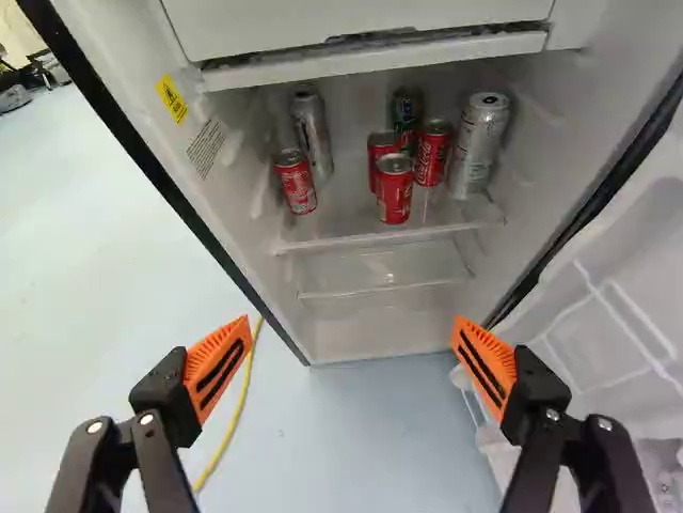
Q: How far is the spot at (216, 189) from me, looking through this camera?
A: 27.8 cm.
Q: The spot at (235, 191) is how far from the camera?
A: 32.0 cm.
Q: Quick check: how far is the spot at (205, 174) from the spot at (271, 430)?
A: 59.1 cm.
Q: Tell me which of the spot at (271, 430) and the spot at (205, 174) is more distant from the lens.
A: The spot at (271, 430).
